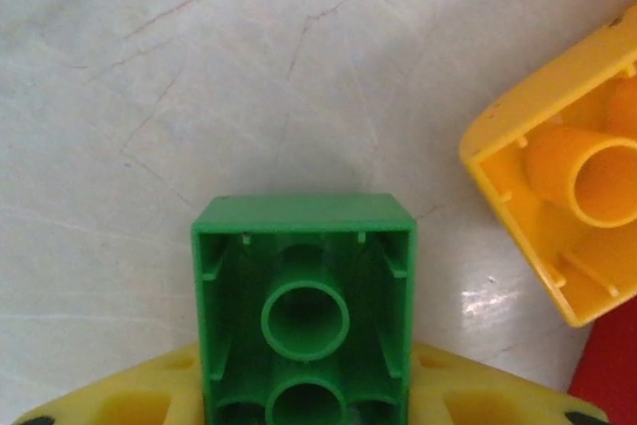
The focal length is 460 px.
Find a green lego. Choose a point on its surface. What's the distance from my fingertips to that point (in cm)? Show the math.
Where the fingertips would meet: pixel (305, 366), depth ≈ 9.3 cm
Green lego: pixel (304, 277), depth ≈ 6.9 cm
Ahead = object depth - fingertip depth = 6.9 - 9.3 = -2.4 cm
Right of the fingertips ≈ 0.0 cm
Down from the fingertips ≈ -2.2 cm
Distance = sqrt(ahead^2 + right^2 + down^2) = sqrt((-2.4)^2 + 0.0^2 + (-2.2)^2) = 3.3 cm
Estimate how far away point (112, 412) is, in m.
0.067
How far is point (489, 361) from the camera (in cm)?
9.6
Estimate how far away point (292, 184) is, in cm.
8.8
